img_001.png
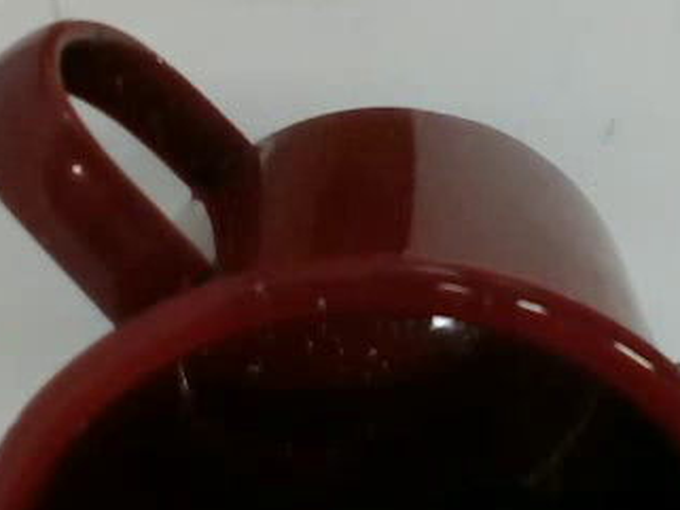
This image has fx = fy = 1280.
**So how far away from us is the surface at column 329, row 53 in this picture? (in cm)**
37.0

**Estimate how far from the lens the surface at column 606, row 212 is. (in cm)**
34.8

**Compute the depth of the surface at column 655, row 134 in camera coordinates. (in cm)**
34.6

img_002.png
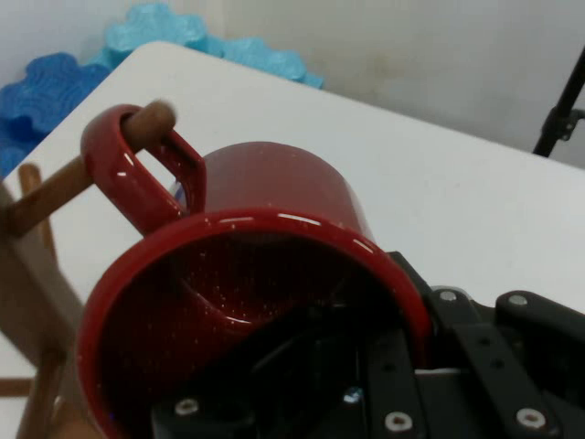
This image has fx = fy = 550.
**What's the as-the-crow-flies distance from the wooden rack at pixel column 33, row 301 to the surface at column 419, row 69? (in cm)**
93.6

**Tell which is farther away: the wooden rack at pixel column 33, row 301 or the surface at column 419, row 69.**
surface at column 419, row 69

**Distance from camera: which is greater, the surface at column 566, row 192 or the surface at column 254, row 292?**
surface at column 566, row 192

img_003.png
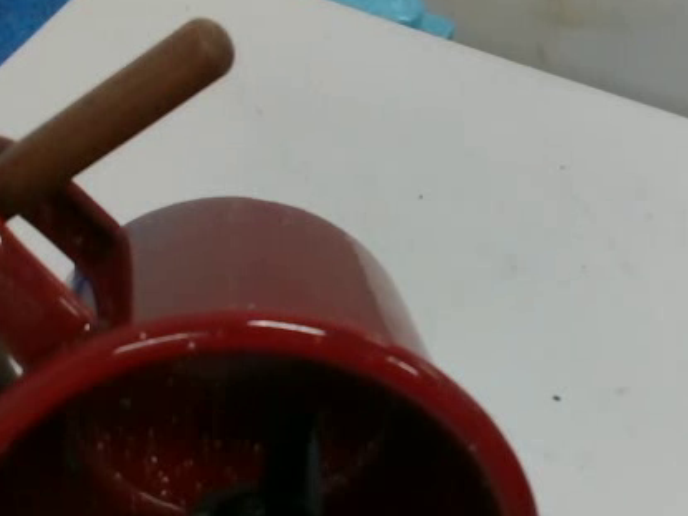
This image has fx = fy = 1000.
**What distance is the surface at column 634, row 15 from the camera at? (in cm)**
101.8

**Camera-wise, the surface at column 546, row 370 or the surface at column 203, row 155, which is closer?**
surface at column 546, row 370

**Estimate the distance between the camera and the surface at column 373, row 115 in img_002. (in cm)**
59.1

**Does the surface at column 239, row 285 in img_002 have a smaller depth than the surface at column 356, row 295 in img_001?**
nope

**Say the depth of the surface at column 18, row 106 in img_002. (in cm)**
61.6

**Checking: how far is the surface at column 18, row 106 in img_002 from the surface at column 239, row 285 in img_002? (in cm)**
51.5

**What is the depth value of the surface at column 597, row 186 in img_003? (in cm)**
53.4

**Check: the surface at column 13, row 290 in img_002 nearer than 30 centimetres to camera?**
yep

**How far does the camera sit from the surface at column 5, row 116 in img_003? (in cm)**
56.7

